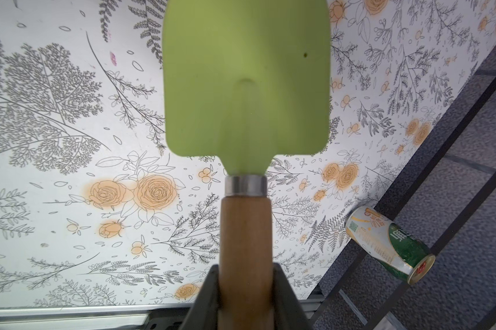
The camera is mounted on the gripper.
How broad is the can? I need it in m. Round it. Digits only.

0.06

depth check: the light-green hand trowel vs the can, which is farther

can

